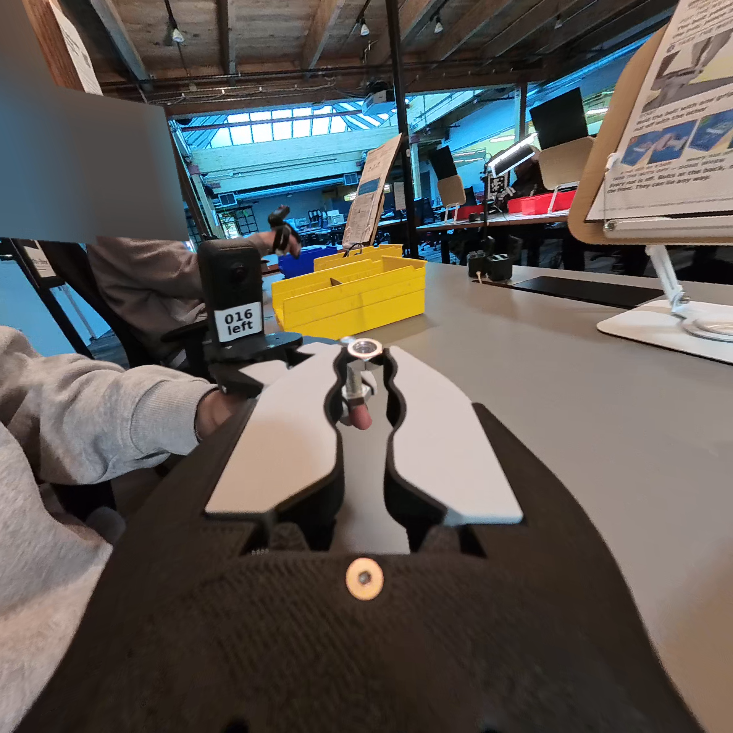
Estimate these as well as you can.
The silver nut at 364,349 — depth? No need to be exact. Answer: About 14 cm
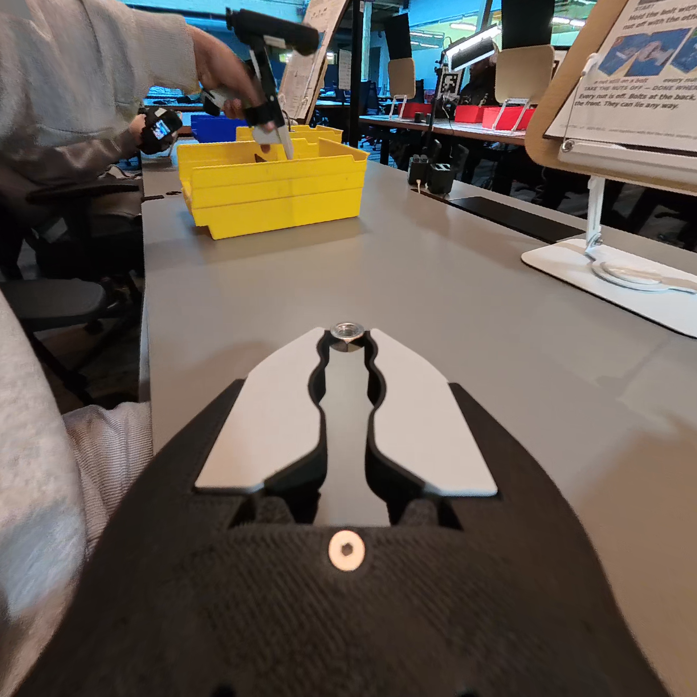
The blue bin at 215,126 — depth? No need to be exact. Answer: About 113 cm
